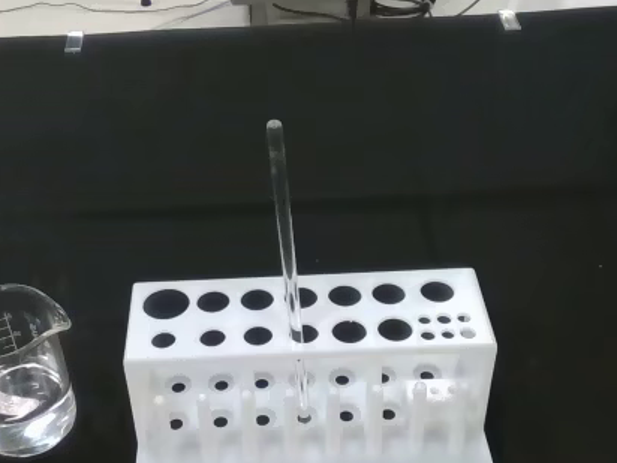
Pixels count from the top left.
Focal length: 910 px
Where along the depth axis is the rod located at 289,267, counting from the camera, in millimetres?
526 millimetres
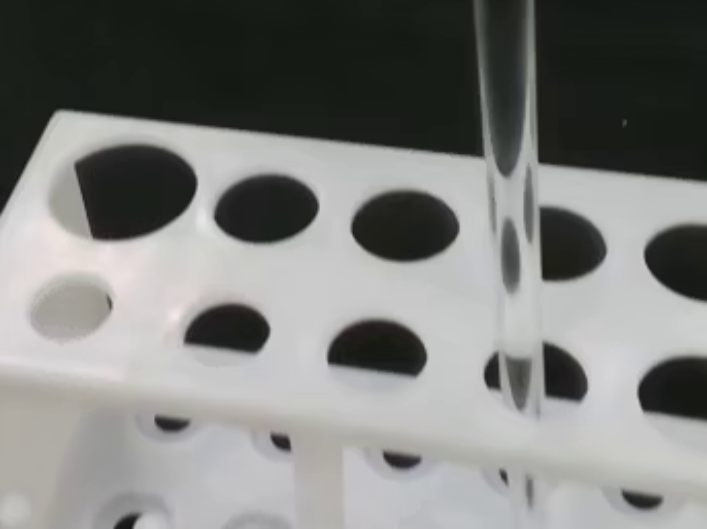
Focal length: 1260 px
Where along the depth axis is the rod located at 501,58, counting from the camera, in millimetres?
170 millimetres
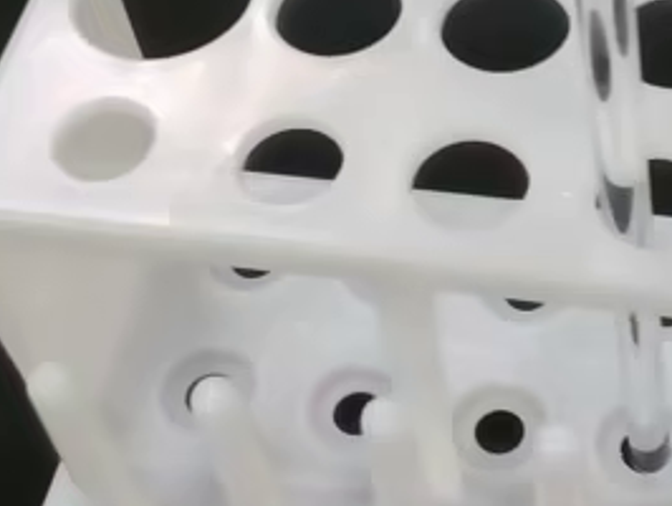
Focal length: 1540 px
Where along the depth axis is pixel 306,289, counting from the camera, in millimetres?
326 millimetres
